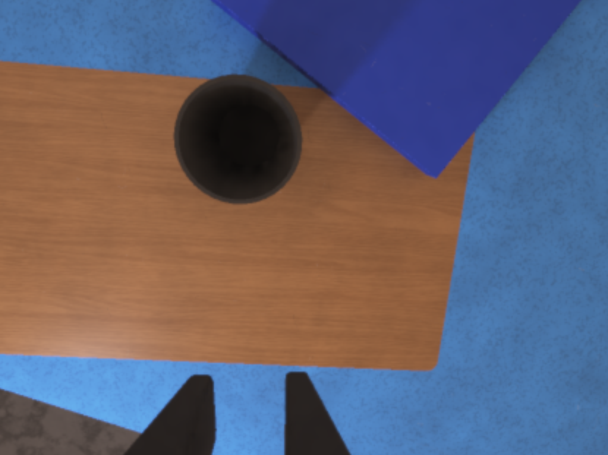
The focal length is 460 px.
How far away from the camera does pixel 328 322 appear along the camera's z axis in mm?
440

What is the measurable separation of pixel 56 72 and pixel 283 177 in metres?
0.221

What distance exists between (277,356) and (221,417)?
87 millimetres

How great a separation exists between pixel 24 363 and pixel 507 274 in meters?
0.465

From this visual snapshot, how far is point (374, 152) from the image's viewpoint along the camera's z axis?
406mm

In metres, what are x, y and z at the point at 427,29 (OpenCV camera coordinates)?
(0.094, -0.151, 0.357)

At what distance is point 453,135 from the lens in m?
0.376

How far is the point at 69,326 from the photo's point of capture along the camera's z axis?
42.8 centimetres

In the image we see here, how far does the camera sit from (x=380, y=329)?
0.445m

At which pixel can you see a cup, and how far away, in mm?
(238, 139), 394 mm

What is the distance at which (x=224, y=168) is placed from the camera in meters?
0.363

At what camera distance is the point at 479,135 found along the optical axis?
1.336ft

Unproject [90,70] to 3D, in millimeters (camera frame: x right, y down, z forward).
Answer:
(-173, -126, 380)

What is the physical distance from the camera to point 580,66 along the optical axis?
398 mm
